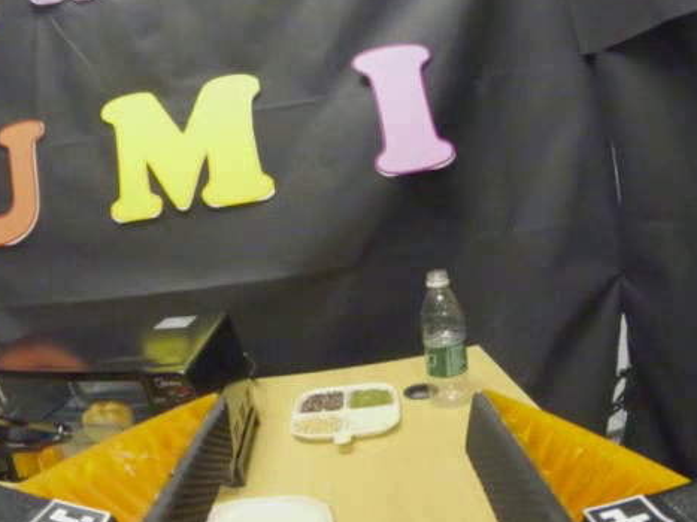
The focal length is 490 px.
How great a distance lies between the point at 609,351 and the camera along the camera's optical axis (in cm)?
94.9

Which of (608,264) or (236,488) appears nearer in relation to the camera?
(236,488)

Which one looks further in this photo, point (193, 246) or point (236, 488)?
point (193, 246)

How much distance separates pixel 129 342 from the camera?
568 millimetres

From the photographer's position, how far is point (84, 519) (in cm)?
7.1

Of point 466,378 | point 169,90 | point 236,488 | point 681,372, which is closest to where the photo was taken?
point 236,488

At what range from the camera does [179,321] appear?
0.649m

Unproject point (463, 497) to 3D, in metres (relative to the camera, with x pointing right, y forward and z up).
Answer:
(0.120, 0.440, -0.286)

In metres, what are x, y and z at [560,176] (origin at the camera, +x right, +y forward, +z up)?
(0.441, 0.910, 0.190)

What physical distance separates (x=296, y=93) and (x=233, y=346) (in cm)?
58.3

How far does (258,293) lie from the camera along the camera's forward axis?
0.940 m

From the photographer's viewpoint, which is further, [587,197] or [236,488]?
[587,197]

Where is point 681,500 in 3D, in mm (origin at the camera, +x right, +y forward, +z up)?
(67, 67, -58)

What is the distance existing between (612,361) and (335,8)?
108.0 cm

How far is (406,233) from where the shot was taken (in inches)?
36.99

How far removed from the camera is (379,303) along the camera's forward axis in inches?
37.49

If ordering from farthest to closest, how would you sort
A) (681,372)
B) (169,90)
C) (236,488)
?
1. (169,90)
2. (681,372)
3. (236,488)

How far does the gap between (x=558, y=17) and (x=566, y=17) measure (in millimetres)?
19

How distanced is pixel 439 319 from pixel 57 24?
1075 mm

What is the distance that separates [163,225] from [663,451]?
119.5 centimetres

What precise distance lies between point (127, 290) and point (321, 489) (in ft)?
2.117

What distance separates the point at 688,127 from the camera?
63.5cm

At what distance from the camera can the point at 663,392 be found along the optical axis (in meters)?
0.800
